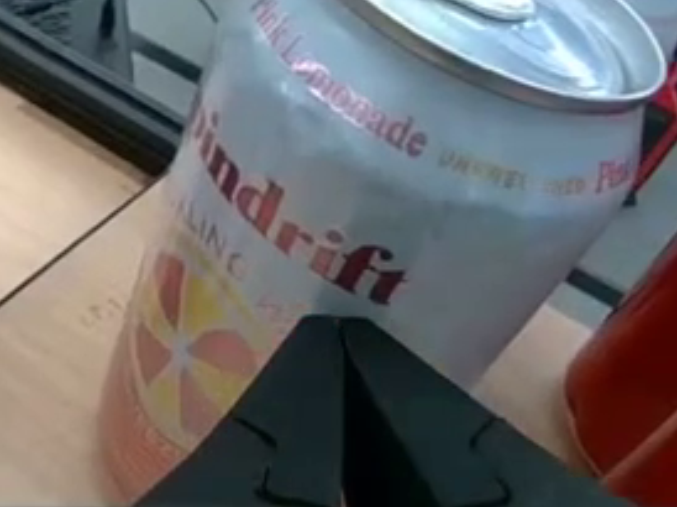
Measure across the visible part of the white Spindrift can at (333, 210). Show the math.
Actual size: about 5.8 cm
Edges: (178, 152), (548, 291)
Size in the image = sqrt((548 - 178)^2 + (291 - 152)^2) = 395 px
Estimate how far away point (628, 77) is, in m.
0.109
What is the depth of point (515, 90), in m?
0.097
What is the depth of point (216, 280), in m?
0.121
